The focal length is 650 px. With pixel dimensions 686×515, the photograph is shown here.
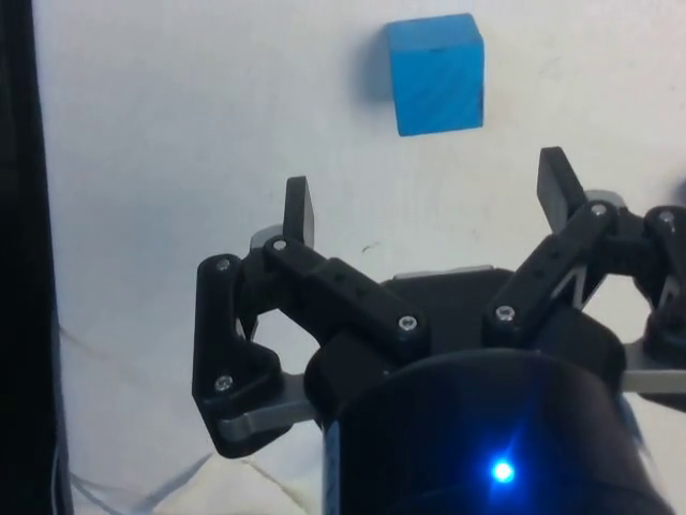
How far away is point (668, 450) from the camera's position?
637 millimetres

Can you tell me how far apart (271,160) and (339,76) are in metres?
0.075

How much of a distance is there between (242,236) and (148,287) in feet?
0.302

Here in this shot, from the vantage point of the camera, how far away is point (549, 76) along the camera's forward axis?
40.9 cm

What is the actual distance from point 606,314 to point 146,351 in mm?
383

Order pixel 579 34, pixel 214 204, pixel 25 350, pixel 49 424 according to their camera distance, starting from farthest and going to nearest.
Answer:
pixel 49 424
pixel 25 350
pixel 214 204
pixel 579 34

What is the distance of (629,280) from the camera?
50.8 cm

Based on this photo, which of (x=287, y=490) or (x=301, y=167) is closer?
(x=301, y=167)

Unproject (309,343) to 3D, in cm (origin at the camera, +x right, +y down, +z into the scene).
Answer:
(-3.1, 6.4, 55.2)

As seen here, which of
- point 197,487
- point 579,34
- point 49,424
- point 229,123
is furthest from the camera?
point 197,487

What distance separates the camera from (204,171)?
0.451 meters

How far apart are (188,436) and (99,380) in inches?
4.04

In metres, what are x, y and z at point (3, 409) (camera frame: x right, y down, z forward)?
(-0.310, 0.128, 0.598)

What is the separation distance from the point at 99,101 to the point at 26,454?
1.292 ft

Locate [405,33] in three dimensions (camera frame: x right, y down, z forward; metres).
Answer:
(0.034, -0.133, 0.371)

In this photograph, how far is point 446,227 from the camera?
479 millimetres

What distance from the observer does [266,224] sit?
47.8 cm

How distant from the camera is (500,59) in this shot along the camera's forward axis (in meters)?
0.402

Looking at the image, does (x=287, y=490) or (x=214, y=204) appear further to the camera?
(x=287, y=490)

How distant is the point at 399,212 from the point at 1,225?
11.26 inches

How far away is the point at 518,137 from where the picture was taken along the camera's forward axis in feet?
1.426

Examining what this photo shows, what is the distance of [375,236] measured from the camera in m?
0.484
